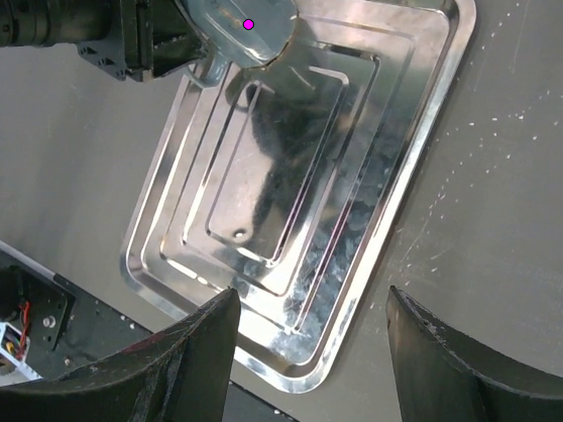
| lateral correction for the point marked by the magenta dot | 57 millimeters to the left. |
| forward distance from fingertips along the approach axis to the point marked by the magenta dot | 266 millimeters. |
